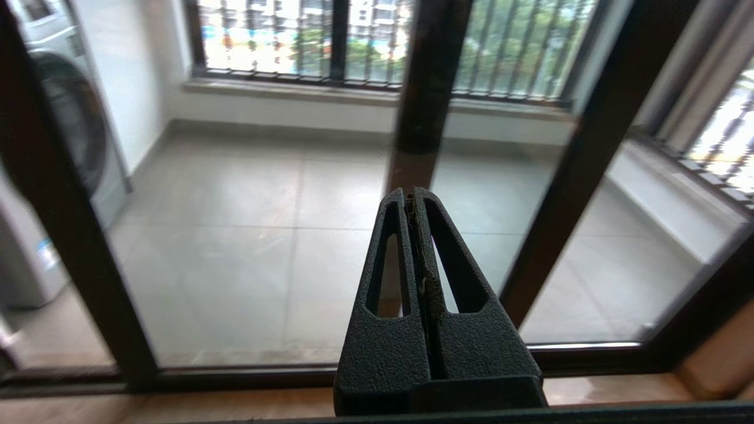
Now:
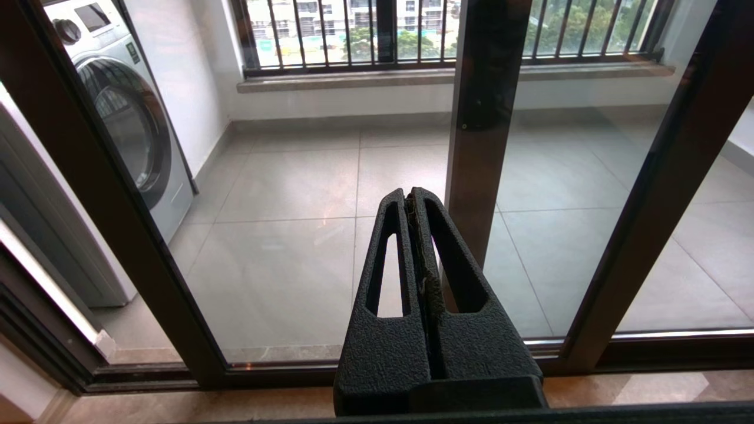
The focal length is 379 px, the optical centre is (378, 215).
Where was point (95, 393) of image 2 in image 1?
[7, 397]
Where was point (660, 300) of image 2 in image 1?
[553, 315]
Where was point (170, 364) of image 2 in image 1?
[94, 368]
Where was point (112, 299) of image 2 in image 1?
[29, 299]
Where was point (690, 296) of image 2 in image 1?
[575, 312]
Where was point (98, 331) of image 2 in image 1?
[13, 332]
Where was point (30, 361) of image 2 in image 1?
out of view
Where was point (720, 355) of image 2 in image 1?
[592, 361]
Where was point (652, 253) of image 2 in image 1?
[541, 279]
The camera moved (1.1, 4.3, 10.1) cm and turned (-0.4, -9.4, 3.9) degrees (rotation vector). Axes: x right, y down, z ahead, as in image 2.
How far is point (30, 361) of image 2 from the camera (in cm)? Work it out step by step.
In image 1: out of view, so can't triangulate
Depth ≈ 89.0 cm
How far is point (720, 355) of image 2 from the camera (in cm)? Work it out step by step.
In image 1: (592, 361)
Lens distortion: small
Corrected for the turn = (592, 361) rotated by (0.4, 9.4, -3.9) degrees = (694, 356)
Parallax in x = 694 − 720 = -26 px
Pixels from centre = 694 − 378 = 316 px
Depth = (focal length × move right − pixels from centre × move ahead) ÷ parallax = (379 × 1.1 − 316 × 10.1) ÷ (-26) = (416.9 − 3191.6) ÷ (-26) = -2774.7 ÷ (-26) = 106.7 cm
